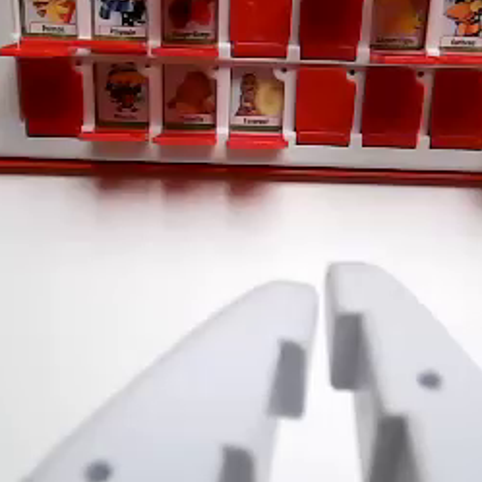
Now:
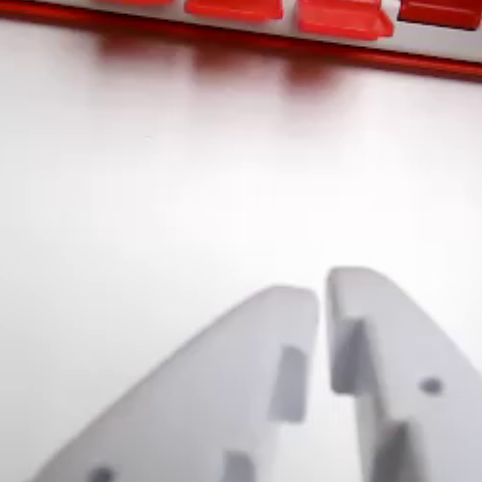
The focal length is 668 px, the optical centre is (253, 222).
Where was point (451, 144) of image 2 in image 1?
[349, 223]
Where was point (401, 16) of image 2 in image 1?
[298, 141]
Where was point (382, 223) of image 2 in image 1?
[307, 280]
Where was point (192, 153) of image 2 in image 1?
[166, 247]
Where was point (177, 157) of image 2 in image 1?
[155, 250]
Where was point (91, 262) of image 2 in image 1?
[98, 327]
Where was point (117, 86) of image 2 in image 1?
[111, 208]
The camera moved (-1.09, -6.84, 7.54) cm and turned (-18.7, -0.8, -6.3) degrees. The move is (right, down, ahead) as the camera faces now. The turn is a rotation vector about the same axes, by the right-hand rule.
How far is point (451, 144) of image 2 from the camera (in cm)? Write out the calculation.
Match in image 1: (349, 223)
Lens distortion: small
With the camera's turn undone = (349, 223) rotated by (18.7, 0.8, 6.3) degrees = (376, 9)
Disparity in y = 9 - 144 = -135 px
Pixels from centre = 9 - 222 = -213 px
Depth = (focal length * move down - pixels from centre * move ahead) / disparity = (668 * (-6.84) - (-213) * 7.54) / (-135) = (-4569.12 - (-1606.02)) / (-135) = -2963.1 / (-135) = 21.9 cm
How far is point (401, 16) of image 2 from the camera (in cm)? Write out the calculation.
Match in image 1: (298, 141)
Lens distortion: small
With the camera's turn undone = (298, 141) rotated by (18.7, 0.8, 6.3) degrees = (335, -91)
Disparity in y = -91 - 16 = -107 px
Pixels from centre = -91 - 222 = -313 px
Depth = (focal length * move down - pixels from centre * move ahead) / disparity = (668 * (-6.84) - (-313) * 7.54) / (-107) = (-4569.12 - (-2360.02)) / (-107) = -2209.1 / (-107) = 20.6 cm
